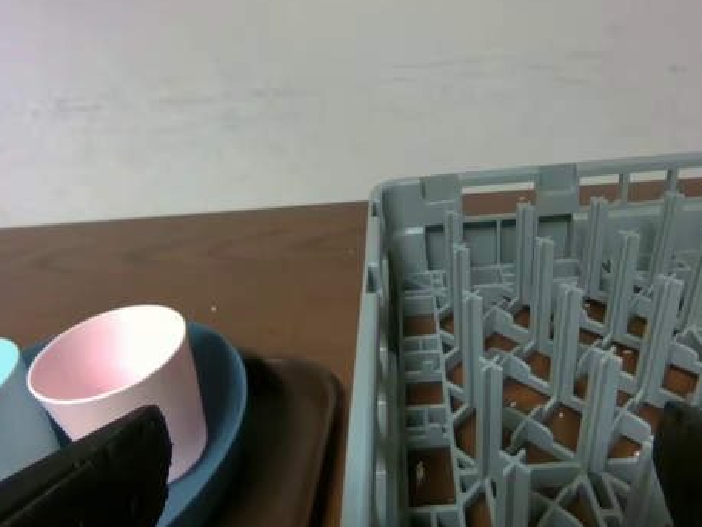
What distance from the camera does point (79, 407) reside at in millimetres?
236

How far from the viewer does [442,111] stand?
0.552 meters

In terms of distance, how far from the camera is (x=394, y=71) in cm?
54.0

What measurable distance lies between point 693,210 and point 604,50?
0.729 ft

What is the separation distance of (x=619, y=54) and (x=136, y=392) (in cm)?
54.3

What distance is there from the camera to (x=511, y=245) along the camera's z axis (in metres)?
0.411

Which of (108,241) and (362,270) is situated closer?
(362,270)

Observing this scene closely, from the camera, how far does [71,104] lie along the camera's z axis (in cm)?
60.2

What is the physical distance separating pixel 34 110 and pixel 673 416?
2.310 feet

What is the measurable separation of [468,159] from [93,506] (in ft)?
1.802

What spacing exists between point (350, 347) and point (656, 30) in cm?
45.4

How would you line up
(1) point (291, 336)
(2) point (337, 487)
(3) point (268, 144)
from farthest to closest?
(3) point (268, 144) → (1) point (291, 336) → (2) point (337, 487)

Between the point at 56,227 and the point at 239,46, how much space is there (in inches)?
13.38

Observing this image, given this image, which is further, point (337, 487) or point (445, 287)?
point (445, 287)

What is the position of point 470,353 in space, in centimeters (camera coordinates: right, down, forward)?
(6.9, 5.2, 28.3)

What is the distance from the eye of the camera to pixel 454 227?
403 mm

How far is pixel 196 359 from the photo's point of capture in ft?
1.093

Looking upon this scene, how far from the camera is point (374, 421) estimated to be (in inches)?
7.46

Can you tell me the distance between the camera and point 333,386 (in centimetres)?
34.5

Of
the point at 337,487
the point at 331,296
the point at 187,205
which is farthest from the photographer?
the point at 187,205

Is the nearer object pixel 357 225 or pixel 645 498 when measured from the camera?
pixel 645 498

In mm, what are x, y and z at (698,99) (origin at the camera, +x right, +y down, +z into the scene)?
(383, -182, 513)

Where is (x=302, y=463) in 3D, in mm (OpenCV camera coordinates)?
(-27, 115, 293)
